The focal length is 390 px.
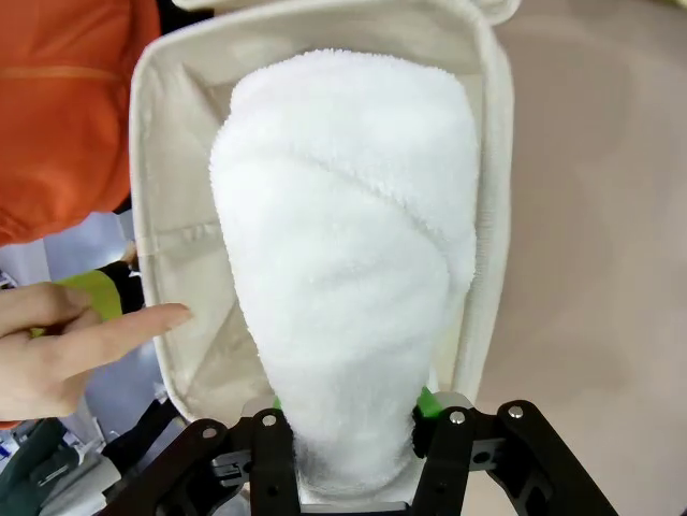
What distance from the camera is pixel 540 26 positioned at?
0.213 metres

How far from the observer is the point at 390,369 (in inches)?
4.37

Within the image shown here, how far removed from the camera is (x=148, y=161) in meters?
0.234

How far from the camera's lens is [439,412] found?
0.375 ft

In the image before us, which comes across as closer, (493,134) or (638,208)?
(493,134)

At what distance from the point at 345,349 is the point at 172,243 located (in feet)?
0.671

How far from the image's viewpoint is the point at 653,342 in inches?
9.28

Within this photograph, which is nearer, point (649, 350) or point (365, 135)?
point (365, 135)

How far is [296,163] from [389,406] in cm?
7.7

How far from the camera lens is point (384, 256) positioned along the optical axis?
10.2 cm

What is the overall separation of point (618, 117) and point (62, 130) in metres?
0.525

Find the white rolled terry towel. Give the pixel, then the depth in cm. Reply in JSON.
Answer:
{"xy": [349, 270], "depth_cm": 10.1}

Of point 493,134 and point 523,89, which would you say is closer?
point 493,134

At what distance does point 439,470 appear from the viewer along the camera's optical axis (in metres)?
0.087

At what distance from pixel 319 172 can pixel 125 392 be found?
277.7 cm

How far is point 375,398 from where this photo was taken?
11.2cm

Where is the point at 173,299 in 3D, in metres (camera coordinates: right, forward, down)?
(-0.126, 0.272, 0.026)

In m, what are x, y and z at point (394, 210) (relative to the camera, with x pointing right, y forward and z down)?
(0.014, 0.100, -0.014)
